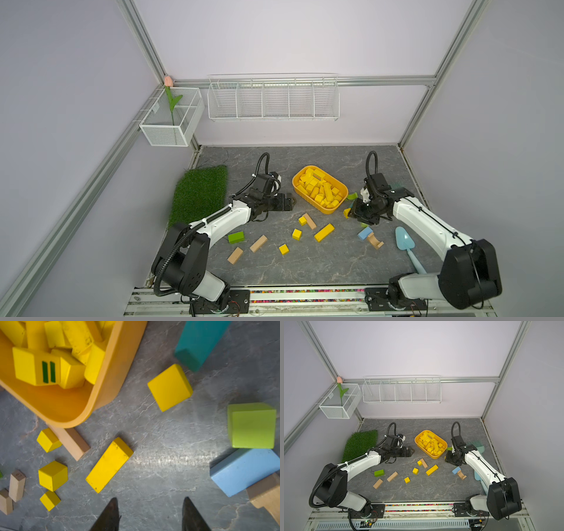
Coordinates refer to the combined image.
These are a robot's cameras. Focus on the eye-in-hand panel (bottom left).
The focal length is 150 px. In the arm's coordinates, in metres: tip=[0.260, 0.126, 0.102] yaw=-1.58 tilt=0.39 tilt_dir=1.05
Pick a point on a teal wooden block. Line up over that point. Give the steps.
Teal wooden block: pixel (204, 329)
Where the gripper would land: (175, 447)
Gap right in the image: about 0.021 m
Gap up in the image: about 0.108 m
Image right, in the arm's axes = (cos(yaw), sin(yaw)) = (cos(-1.58), sin(-1.58)) = (-0.009, -1.000)
Image up, in the arm's axes = (-sin(yaw), cos(yaw)) = (1.000, -0.009)
Move = gap right * image right + gap up * image up = 0.021 * (-0.009, -1.000) + 0.108 * (1.000, -0.009) = (0.108, -0.022) m
Target = tip + move = (0.260, 0.126) + (0.108, -0.022) = (0.368, 0.104) m
Length of the move = sqrt(0.108^2 + (-0.022)^2) = 0.110 m
Lined up before moving (within 0.02 m)? 0.110 >= 0.02, so no
